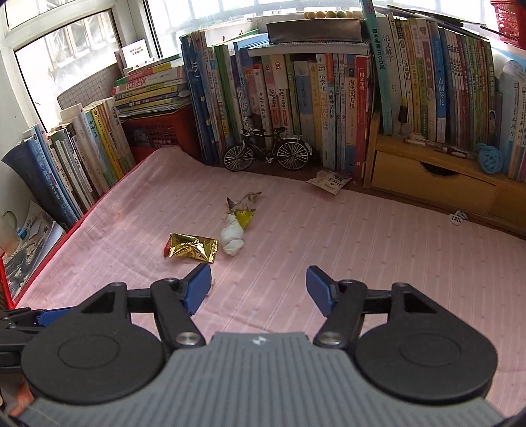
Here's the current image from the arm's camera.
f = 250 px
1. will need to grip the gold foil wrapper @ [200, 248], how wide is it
about 3.3 cm
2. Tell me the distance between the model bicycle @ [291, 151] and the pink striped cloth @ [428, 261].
about 31.2 cm
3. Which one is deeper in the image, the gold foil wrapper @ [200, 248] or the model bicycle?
the model bicycle
